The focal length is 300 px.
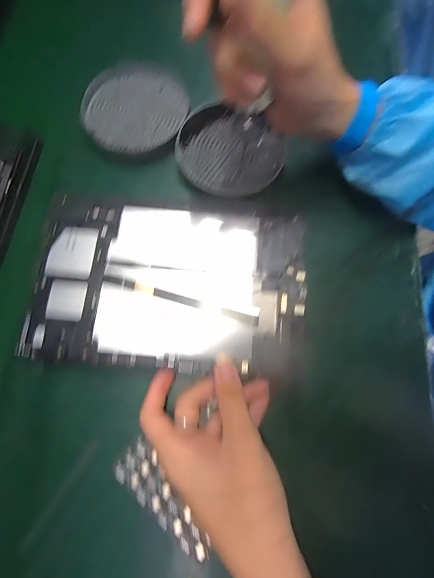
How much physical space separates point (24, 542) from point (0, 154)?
40.8 cm

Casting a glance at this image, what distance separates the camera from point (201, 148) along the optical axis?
32.5 centimetres

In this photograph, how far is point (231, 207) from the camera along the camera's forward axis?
298mm

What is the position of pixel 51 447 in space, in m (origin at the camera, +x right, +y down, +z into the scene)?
(-0.230, 0.220, 0.413)

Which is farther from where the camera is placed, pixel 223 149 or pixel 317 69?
pixel 223 149

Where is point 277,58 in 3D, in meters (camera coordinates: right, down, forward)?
(0.038, -0.147, 0.190)

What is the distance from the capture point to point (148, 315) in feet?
0.845

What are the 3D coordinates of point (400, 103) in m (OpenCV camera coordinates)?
(0.149, -0.150, 0.242)

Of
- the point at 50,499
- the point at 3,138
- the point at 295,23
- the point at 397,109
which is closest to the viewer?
the point at 295,23

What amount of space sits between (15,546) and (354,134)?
515 mm

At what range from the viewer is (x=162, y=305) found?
0.262m

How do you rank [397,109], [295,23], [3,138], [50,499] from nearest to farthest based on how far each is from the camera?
[295,23], [397,109], [3,138], [50,499]

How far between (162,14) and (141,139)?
0.983ft

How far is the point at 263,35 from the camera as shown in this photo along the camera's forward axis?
0.180 metres

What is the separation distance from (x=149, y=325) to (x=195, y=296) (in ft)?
0.154

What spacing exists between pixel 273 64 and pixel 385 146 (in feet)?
0.404

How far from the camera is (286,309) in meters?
0.260

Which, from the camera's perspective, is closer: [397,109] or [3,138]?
[397,109]

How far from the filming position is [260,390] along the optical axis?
10.02 inches

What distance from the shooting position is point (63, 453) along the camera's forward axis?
0.416 metres

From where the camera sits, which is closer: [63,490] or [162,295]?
[162,295]

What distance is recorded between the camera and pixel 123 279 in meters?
0.270

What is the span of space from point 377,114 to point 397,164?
4.6 centimetres
